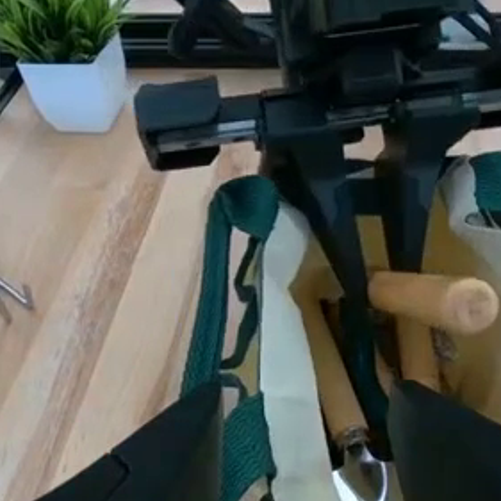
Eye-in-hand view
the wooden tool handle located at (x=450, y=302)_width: 0.7 inches
